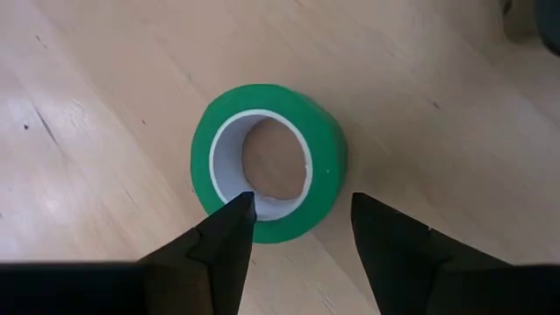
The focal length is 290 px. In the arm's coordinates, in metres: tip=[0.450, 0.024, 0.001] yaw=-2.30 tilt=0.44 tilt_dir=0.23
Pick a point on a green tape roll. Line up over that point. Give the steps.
Green tape roll: at (269, 163)
Going straight down, the gripper lands at: (306, 204)
Gap right in the picture ≈ -0.021 m
Gap up in the picture ≈ 0.012 m
Picture right, in the arm's axes = (cos(yaw), sin(yaw)) = (cos(-2.30), sin(-2.30)) = (-0.666, -0.746)
Picture up, in the arm's axes = (-sin(yaw), cos(yaw)) = (0.746, -0.666)
Move = gap right · picture right + gap up · picture up = -0.021 · (-0.666, -0.746) + 0.012 · (0.746, -0.666) = (0.023, 0.008) m
Goal = tip + move = (0.450, 0.024) + (0.023, 0.008) = (0.473, 0.032) m
Length of the move = √(0.023² + 0.008²) = 0.024 m
Lined up before the move (within 0.02 m)? 0.024 ≥ 0.02, so no
